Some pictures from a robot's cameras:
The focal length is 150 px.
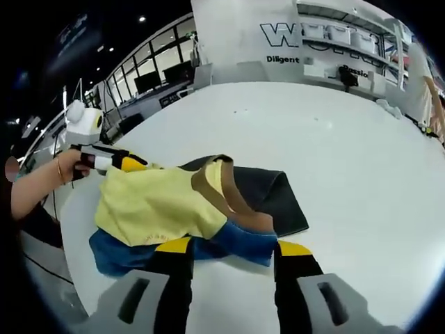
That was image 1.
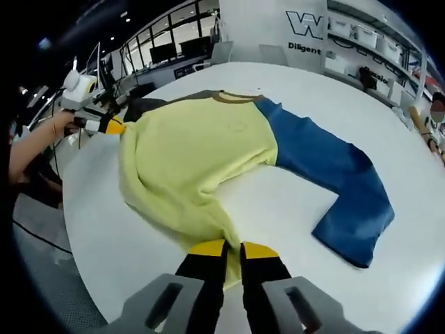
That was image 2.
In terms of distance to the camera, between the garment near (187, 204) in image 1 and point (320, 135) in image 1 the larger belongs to point (320, 135) in image 1.
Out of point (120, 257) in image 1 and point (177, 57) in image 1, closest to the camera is point (120, 257) in image 1.
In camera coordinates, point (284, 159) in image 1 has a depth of 22.3 centimeters.
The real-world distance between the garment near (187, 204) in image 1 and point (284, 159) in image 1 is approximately 16.9 centimeters.
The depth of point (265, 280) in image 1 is 10.7 centimeters.
